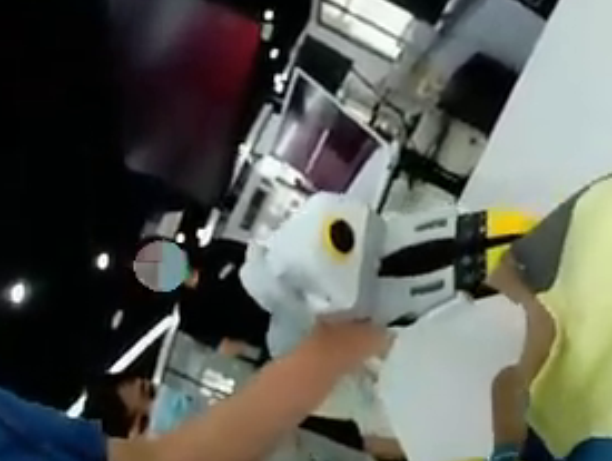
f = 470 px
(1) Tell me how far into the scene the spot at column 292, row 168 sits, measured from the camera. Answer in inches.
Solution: Around 47.0 inches.
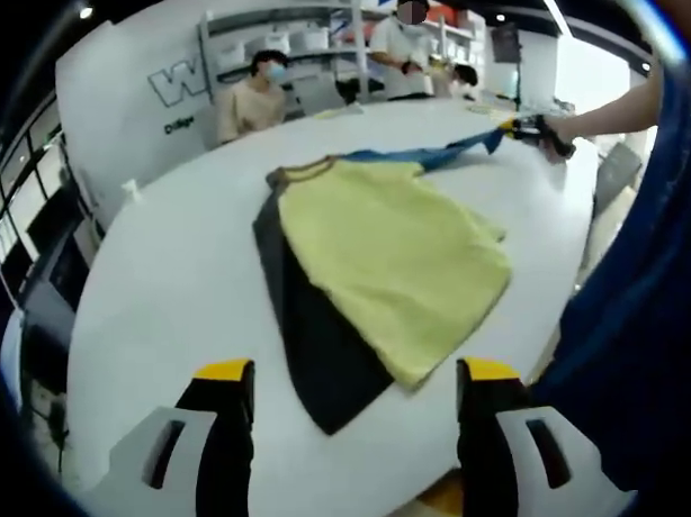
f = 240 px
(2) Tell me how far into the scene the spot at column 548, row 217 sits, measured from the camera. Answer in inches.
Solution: Around 11.9 inches.
